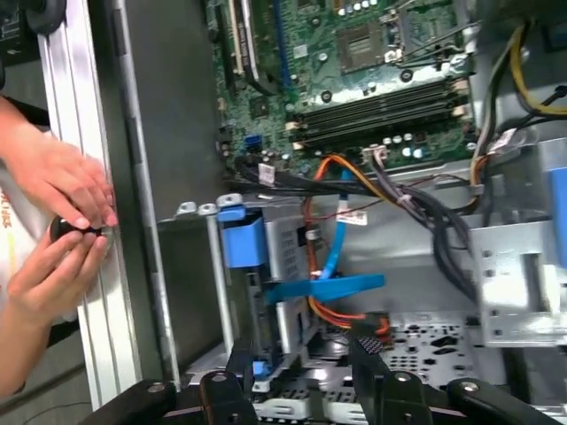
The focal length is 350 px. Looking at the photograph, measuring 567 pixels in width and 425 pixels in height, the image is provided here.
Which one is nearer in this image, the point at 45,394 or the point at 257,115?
the point at 257,115

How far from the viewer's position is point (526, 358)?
0.611 feet

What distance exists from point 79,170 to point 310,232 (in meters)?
0.341

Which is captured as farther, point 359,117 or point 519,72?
point 359,117

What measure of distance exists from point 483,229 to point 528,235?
0.019 meters

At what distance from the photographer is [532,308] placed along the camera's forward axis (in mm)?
168

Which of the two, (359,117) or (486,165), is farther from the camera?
(359,117)

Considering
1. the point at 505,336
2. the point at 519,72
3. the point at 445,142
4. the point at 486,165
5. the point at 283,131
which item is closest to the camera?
the point at 505,336

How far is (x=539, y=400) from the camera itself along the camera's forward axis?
7.10 inches

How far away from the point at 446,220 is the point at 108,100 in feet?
0.821

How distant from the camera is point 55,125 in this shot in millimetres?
512

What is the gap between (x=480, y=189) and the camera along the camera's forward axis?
0.270m

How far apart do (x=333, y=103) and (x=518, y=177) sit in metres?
0.187

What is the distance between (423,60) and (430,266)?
188mm

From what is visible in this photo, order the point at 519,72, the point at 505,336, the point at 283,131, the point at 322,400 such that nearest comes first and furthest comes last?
the point at 505,336, the point at 322,400, the point at 519,72, the point at 283,131

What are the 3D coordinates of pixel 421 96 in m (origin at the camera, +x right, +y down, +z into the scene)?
(0.122, -0.105, 0.305)

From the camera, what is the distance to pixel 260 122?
0.369 metres

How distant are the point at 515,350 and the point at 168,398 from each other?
0.183m

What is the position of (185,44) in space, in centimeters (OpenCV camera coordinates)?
(-9.2, -16.5, 33.5)

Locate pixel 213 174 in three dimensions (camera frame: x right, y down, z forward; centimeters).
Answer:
(-6.8, -4.2, 35.3)

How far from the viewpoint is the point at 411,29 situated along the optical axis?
0.309 m

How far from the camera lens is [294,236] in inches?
10.74

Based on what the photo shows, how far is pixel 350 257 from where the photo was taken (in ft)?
1.185
